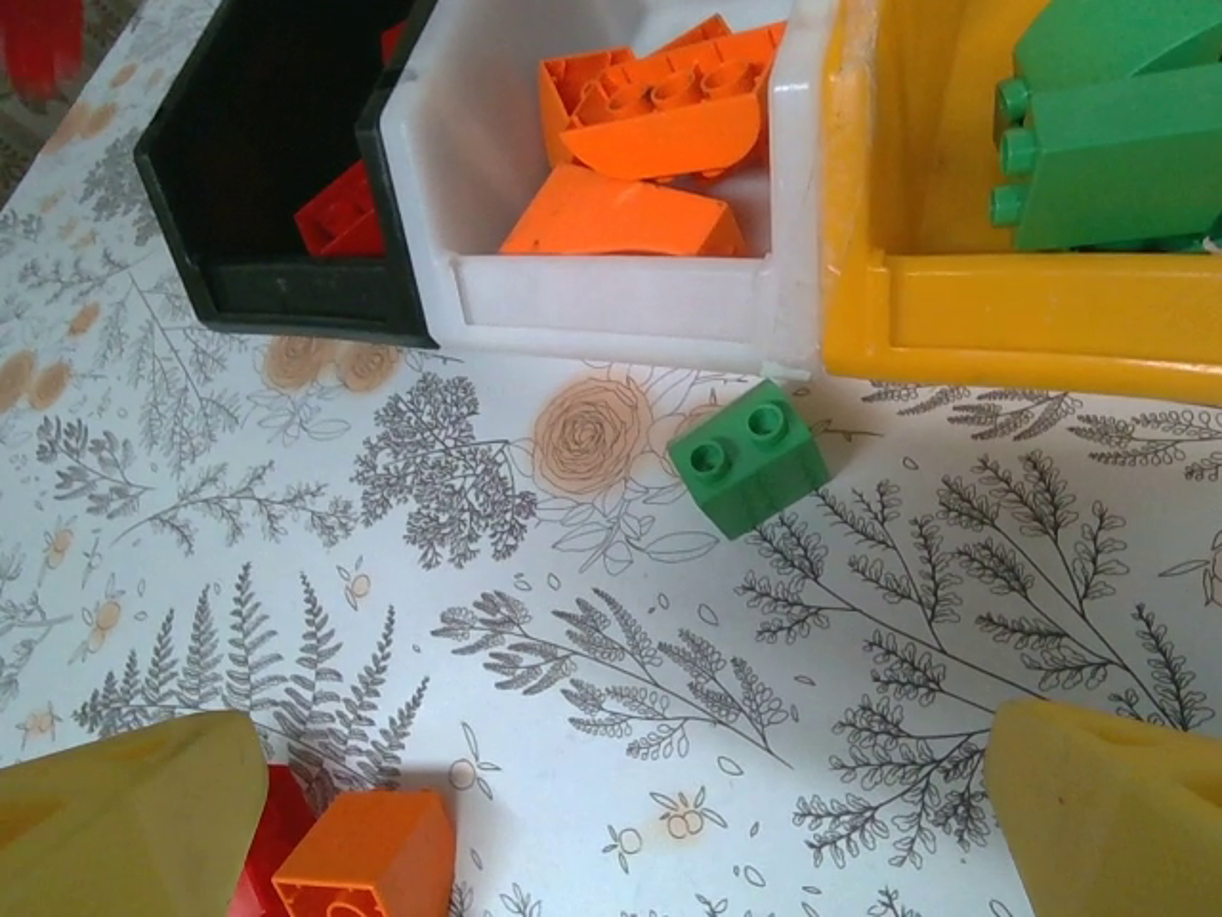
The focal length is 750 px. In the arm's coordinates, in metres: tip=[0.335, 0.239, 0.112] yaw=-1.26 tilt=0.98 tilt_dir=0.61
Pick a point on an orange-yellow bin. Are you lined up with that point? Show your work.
Orange-yellow bin: pixel (930, 300)
Where the gripper would land if it went straight down: (791, 786)
Gap right in the picture ≈ 0.051 m
Gap up in the picture ≈ 0.092 m
Picture right, in the arm's axes = (cos(yaw), sin(yaw)) = (cos(-1.26), sin(-1.26)) = (0.306, -0.952)
Picture up, in the arm's axes = (-sin(yaw), cos(yaw)) = (0.952, 0.306)
Move = gap right × picture right + gap up × picture up = 0.051 × (0.306, -0.952) + 0.092 × (0.952, 0.306) = (0.103, -0.020) m
Goal = tip + move = (0.335, 0.239) + (0.103, -0.020) = (0.438, 0.219) m
Length of the move = √(0.103² + (-0.020)²) = 0.105 m
Lined up (within 0.02 m)? 0.105 ≥ 0.02, so no
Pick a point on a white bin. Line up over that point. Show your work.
White bin: pixel (461, 119)
Where the gripper would land if it went straight down: (791, 786)
Gap right in the picture ≈ -0.061 m
Gap up in the picture ≈ 0.181 m
Picture right, in the arm's axes = (cos(yaw), sin(yaw)) = (cos(-1.26), sin(-1.26)) = (0.306, -0.952)
Picture up, in the arm's axes = (-sin(yaw), cos(yaw)) = (0.952, 0.306)
Move = gap right × picture right + gap up × picture up = -0.061 × (0.306, -0.952) + 0.181 × (0.952, 0.306) = (0.154, 0.113) m
Goal = tip + move = (0.335, 0.239) + (0.154, 0.113) = (0.489, 0.352) m
Length of the move = √(0.154² + 0.113²) = 0.191 m
Already lined up (within 0.02 m)? 0.191 ≥ 0.02, so no
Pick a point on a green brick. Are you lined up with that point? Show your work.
Green brick: pixel (749, 463)
Where the gripper would land if it went straight down: (791, 786)
Gap right in the picture ≈ 0.005 m, after correcting for the viewing angle (in raw pixels, the point is left of the landing spot)
Gap up in the picture ≈ 0.069 m
Picture right, in the arm's axes = (cos(yaw), sin(yaw)) = (cos(-1.26), sin(-1.26)) = (0.306, -0.952)
Picture up, in the arm's axes = (-sin(yaw), cos(yaw)) = (0.952, 0.306)
Move = gap right × picture right + gap up × picture up = 0.005 × (0.306, -0.952) + 0.069 × (0.952, 0.306) = (0.067, 0.016) m
Goal = tip + move = (0.335, 0.239) + (0.067, 0.016) = (0.402, 0.255) m
Length of the move = √(0.067² + 0.016²) = 0.069 m
Lined up (within 0.02 m)? 0.069 ≥ 0.02, so no
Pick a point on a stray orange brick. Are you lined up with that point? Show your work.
Stray orange brick: pixel (587, 211)
Where the gripper would land if it went straight down: (791, 786)
Gap right in the picture ≈ -0.033 m
Gap up in the picture ≈ 0.156 m
Picture right, in the arm's axes = (cos(yaw), sin(yaw)) = (cos(-1.26), sin(-1.26)) = (0.306, -0.952)
Picture up, in the arm's axes = (-sin(yaw), cos(yaw)) = (0.952, 0.306)
Move = gap right × picture right + gap up × picture up = -0.033 × (0.306, -0.952) + 0.156 × (0.952, 0.306) = (0.138, 0.079) m
Goal = tip + move = (0.335, 0.239) + (0.138, 0.079) = (0.473, 0.318) m
Length of the move = √(0.138² + 0.079²) = 0.159 m
Lined up (within 0.02 m)? 0.159 ≥ 0.02, so no
